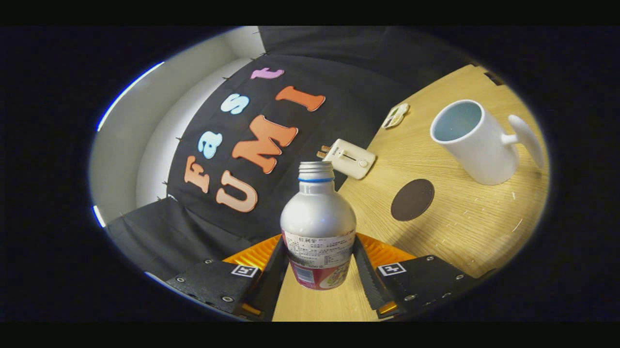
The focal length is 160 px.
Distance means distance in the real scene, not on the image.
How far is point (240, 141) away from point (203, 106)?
442mm

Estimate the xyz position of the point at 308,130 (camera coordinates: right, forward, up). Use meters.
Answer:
(-0.020, 0.716, 0.272)

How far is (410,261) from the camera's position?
0.227ft

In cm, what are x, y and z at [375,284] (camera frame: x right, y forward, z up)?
(3.3, 6.0, -6.3)

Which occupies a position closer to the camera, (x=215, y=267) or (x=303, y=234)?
(x=215, y=267)

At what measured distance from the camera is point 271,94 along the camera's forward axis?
688mm

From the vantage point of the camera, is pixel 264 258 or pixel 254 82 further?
pixel 254 82

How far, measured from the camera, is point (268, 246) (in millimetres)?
112

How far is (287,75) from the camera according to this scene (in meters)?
0.654

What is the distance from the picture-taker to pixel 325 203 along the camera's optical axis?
0.358 feet

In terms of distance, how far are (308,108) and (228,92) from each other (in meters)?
0.516

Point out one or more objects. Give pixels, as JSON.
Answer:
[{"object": "small card", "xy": [396, 115]}]

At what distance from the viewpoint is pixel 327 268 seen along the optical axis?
4.25 inches

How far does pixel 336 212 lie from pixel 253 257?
0.070 meters

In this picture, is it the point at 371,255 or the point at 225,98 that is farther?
the point at 225,98

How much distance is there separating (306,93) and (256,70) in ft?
1.225

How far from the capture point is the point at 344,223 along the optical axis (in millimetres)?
106

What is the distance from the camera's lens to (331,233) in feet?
0.334
